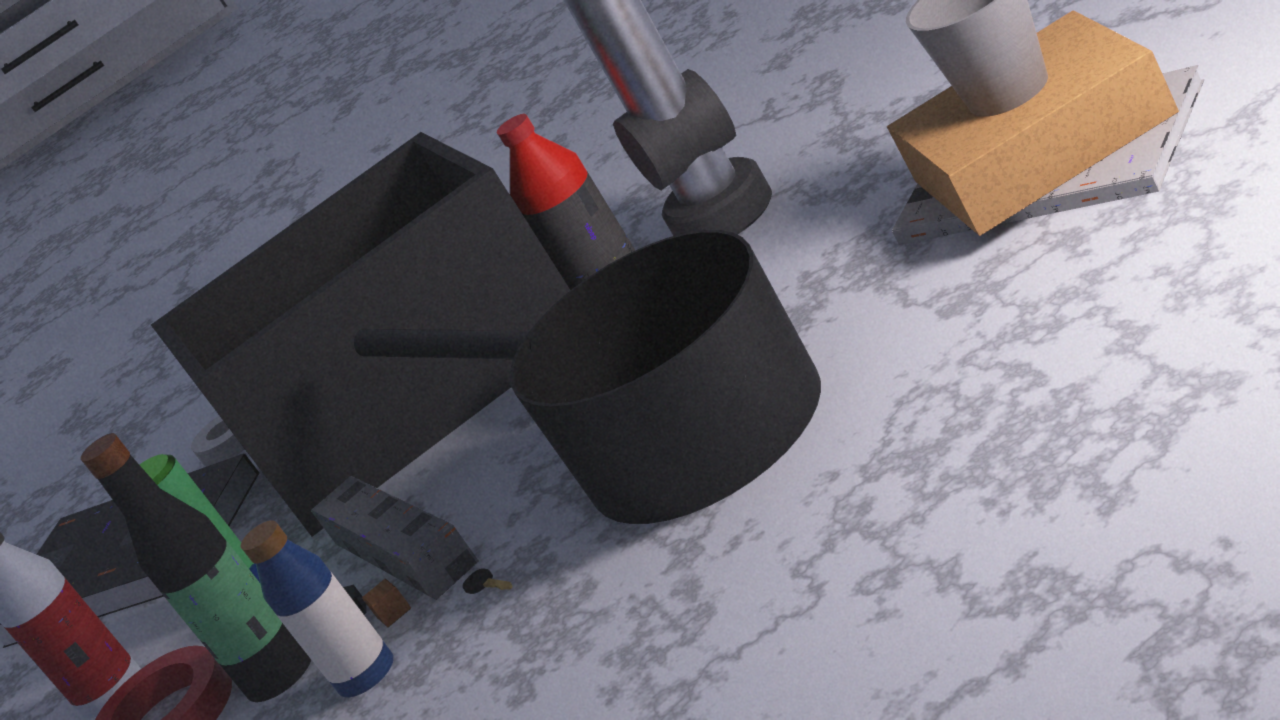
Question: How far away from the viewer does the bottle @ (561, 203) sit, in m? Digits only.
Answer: 1.71

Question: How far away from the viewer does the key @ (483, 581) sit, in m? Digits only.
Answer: 1.48

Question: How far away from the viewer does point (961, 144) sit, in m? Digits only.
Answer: 1.50

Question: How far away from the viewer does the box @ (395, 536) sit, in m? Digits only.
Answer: 1.53

